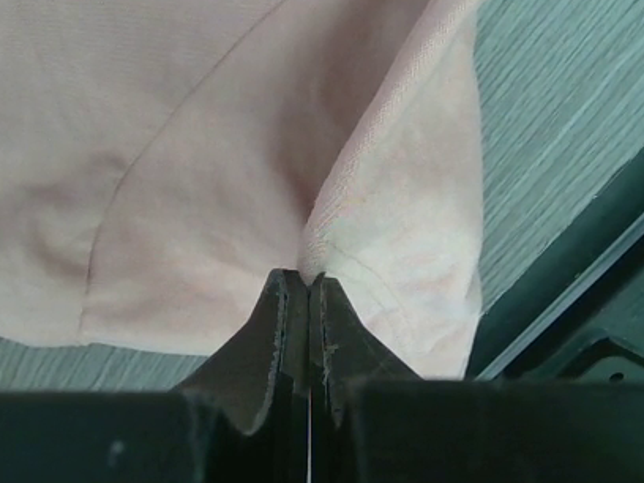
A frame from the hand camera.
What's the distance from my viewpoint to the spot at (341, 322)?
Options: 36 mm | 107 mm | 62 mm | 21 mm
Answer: 107 mm
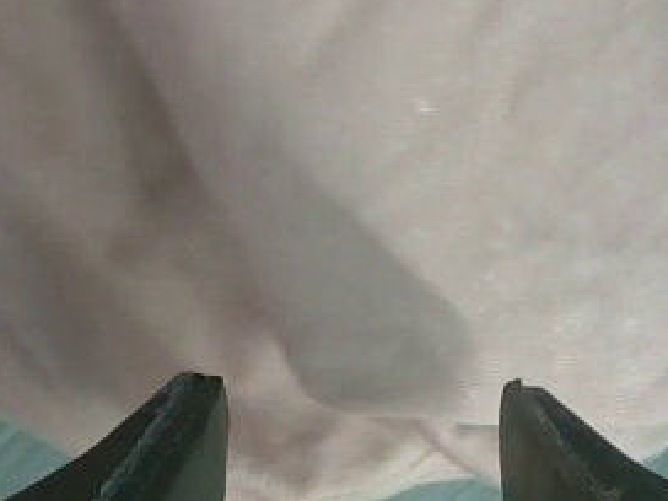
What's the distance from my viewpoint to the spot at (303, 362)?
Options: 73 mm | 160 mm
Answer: 160 mm
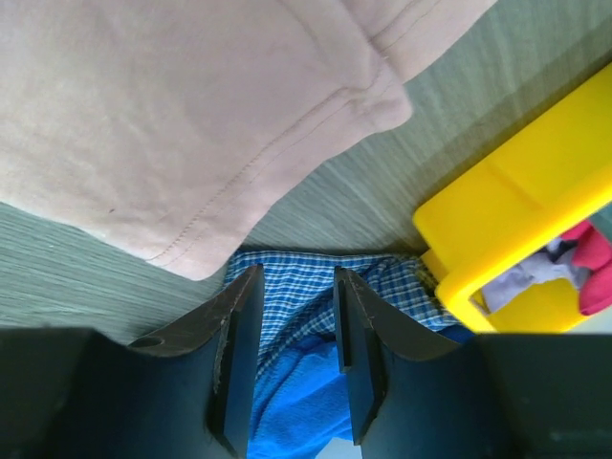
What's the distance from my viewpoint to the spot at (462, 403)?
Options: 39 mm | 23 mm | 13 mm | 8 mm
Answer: 39 mm
